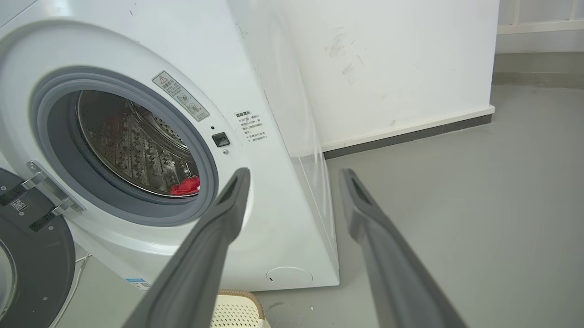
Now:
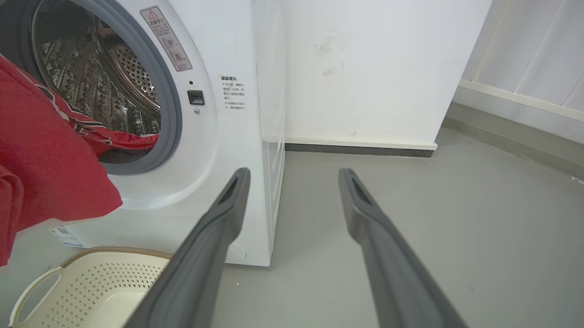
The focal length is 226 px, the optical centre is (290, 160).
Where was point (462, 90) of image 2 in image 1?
[504, 38]
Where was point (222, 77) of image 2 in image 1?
[237, 115]
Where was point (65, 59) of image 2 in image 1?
[114, 136]
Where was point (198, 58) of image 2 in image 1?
[211, 104]
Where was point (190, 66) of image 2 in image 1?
[207, 114]
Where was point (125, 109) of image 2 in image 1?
[172, 163]
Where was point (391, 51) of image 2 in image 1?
[408, 25]
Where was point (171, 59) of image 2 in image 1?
[189, 112]
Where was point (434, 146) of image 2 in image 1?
[491, 109]
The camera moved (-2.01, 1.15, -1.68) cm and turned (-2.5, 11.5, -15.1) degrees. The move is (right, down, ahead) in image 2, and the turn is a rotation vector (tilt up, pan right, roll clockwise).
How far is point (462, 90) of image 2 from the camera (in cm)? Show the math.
In image 1: (504, 38)
Lens distortion: too large to triangulate
Estimated depth ≈ 133.7 cm
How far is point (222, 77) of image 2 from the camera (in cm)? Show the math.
In image 1: (237, 115)
Lens distortion: small
With the camera's turn undone = (237, 115) rotated by (2.5, -11.5, 15.1) degrees = (202, 82)
Parallax in x = 202 - 222 = -20 px
Pixels from centre = 202 - 290 = -88 px
Depth = (focal length × move right - pixels from centre × move ahead) / parallax = (226 × (-2.01) - (-88) × (-1.68)) / (-20) = (-454.26 - 147.84) / (-20) = -602.1 / (-20) = 30.1 cm
